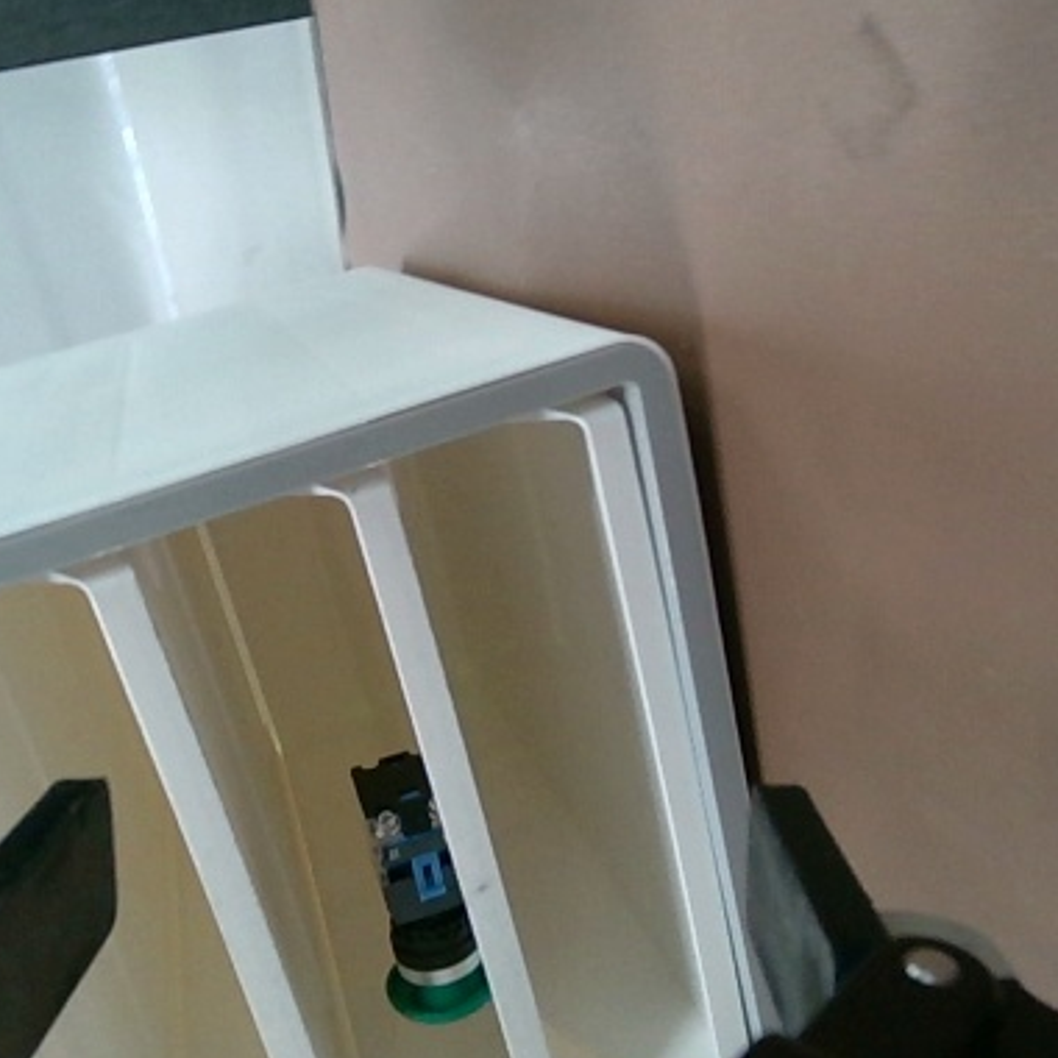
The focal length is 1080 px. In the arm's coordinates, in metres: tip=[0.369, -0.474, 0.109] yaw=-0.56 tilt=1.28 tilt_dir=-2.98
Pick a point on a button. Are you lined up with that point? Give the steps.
Button: at (419, 925)
Going straight down, the gripper lands at: (1031, 605)
Offset right in the picture ≈ -0.063 m
Offset up in the picture ≈ -0.187 m
Picture right, in the arm's axes = (cos(yaw), sin(yaw)) = (cos(-0.56), sin(-0.56)) = (0.847, -0.531)
Picture up, in the arm's axes = (-sin(yaw), cos(yaw)) = (0.531, 0.847)
Move = offset right · picture right + offset up · picture up = -0.063 · (0.847, -0.531) + (-0.187) · (0.531, 0.847) = (-0.153, -0.125) m
Target = tip + move = (0.369, -0.474) + (-0.153, -0.125) = (0.216, -0.599) m
Distance to move = √((-0.153)² + (-0.125)²) = 0.198 m
Lined up (within 0.02 m)? 0.198 ≥ 0.02, so no
